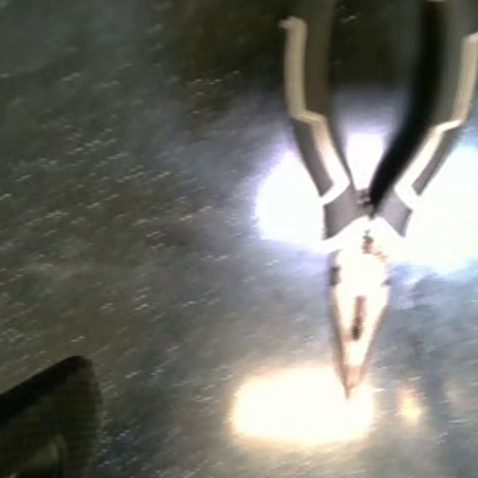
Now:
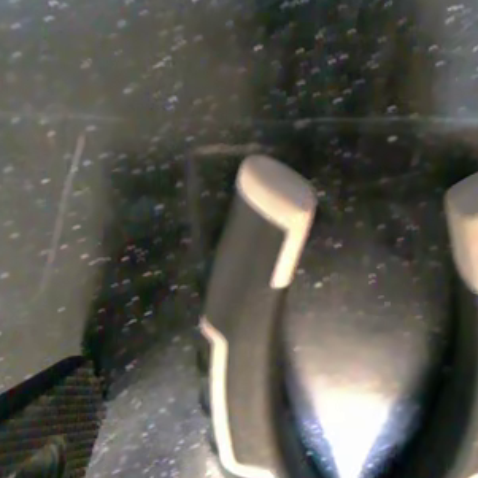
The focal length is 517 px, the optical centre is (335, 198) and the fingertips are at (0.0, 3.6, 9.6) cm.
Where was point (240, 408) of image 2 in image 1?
[310, 72]
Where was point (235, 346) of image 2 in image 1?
[310, 26]
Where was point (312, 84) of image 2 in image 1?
out of view
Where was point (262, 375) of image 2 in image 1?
[322, 51]
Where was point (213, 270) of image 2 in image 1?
out of view
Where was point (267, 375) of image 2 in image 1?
[324, 53]
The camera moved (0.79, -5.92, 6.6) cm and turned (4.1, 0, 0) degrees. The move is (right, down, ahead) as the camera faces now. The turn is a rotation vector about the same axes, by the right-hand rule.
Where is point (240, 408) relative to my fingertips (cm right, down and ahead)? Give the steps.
Same point in image 1: (310, 72)
Lens distortion: small
Corrected for the turn = (310, 72) rotated by (-4.1, 0, 0) degrees = (310, 111)
Shift in y = 111 - 408 = -297 px
Pixels from centre = 111 - 198 = -87 px
Depth = (focal length · move down - pixels from centre · move ahead) / shift = (517 · (-5.92) - (-87) · 6.6) / (-297) = (-3060.64 - (-574.2)) / (-297) = -2486.44 / (-297) = 8.4 cm
Right of the camera = (x - centre x) · depth / focal length = (240 - 335) · 8.4 / 517 = -1.5 cm
Down from the camera = (y - centre y) · depth / focal length = (408 - 198) · 8.4 / 517 = 3.4 cm
Offset = (right, down, depth) - fingertips = (-1.5, 3.4, 8.4) - (0.0, 3.6, 9.6) = (-1.5, -0.2, -1.2) cm
Between the fingers? yes
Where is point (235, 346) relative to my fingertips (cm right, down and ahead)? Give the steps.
Same point in image 1: (310, 26)
Lens distortion: small
Corrected for the turn = (310, 26) rotated by (-4.1, 0, 0) degrees = (311, 66)
Shift in y = 66 - 346 = -280 px
Pixels from centre = 66 - 198 = -132 px
Depth = (focal length · move down - pixels from centre · move ahead) / shift = (517 · (-5.92) - (-132) · 6.6) / (-280) = (-3060.64 - (-871.2)) / (-280) = -2189.44 / (-280) = 7.8 cm
Right of the camera = (x - centre x) · depth / focal length = (235 - 335) · 7.8 / 517 = -1.5 cm
Down from the camera = (y - centre y) · depth / focal length = (346 - 198) · 7.8 / 517 = 2.2 cm
Offset = (right, down, depth) - fingertips = (-1.5, 2.2, 7.8) - (0.0, 3.6, 9.6) = (-1.5, -1.4, -1.8) cm
Between the fingers? no
